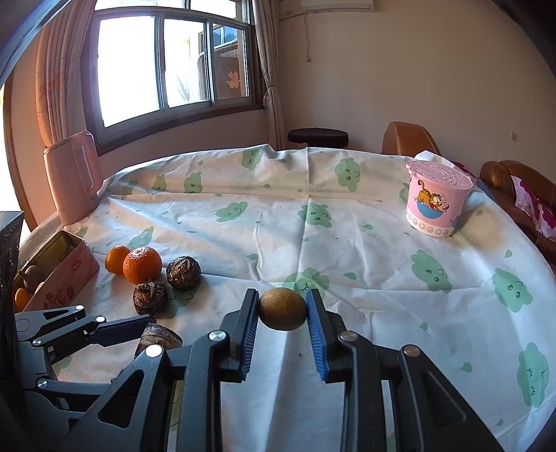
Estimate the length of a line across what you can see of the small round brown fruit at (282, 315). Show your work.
True span ≈ 2.4 cm
Edges: (282, 287), (282, 331)
Span in pixels = 331 - 287 = 44 px
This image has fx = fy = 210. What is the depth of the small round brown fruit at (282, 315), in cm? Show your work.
Depth = focal length × true span / span in pixels = 210 × 2.4 / 44 = 11.5 cm
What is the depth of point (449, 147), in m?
1.574
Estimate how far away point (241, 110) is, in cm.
177.3
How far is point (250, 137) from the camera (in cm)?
199.8
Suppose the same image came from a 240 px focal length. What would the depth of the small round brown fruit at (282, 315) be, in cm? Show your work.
Depth = focal length × true span / span in pixels = 240 × 2.4 / 44 = 13.1 cm
